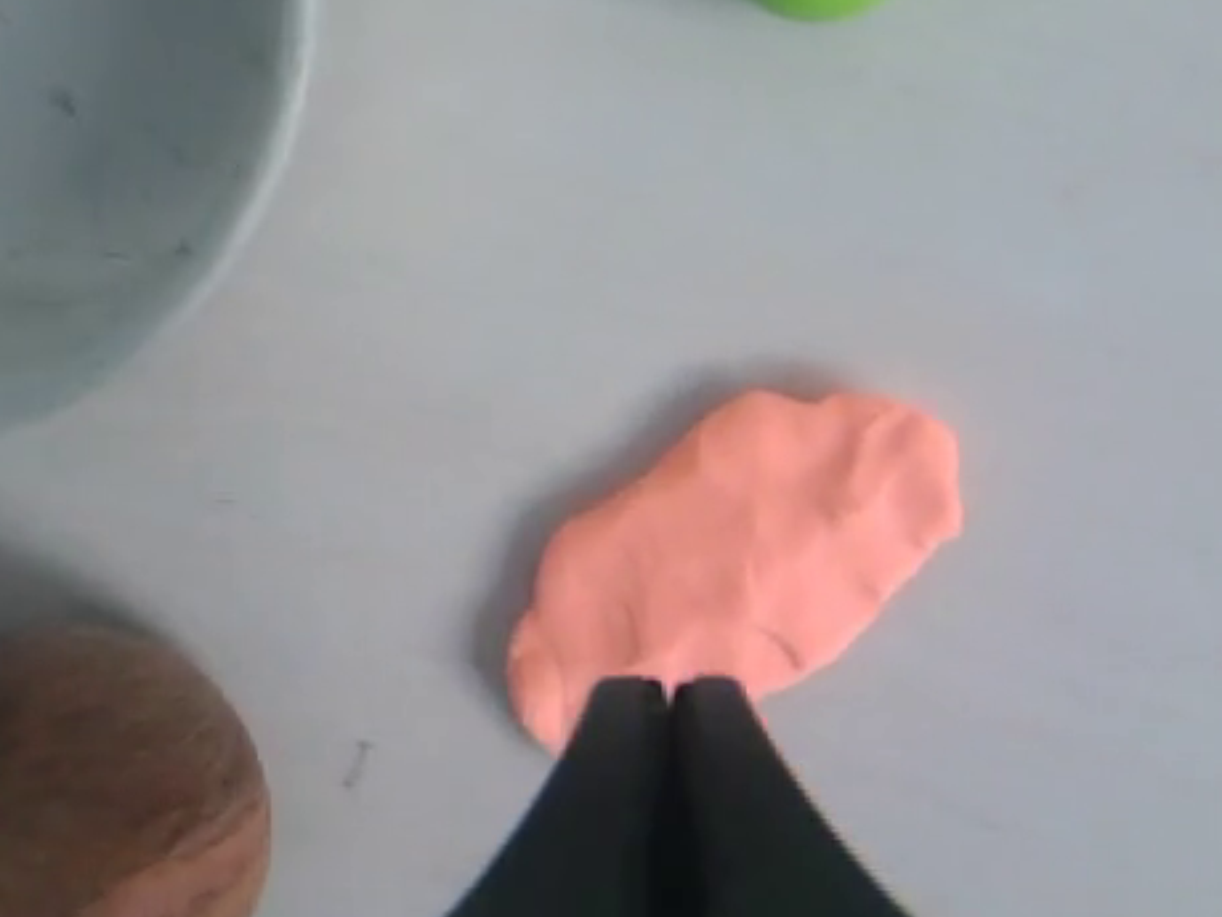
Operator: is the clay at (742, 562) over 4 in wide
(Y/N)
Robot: N
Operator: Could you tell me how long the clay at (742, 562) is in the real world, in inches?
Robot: 3.4
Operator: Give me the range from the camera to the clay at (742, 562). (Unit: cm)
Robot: 21.0
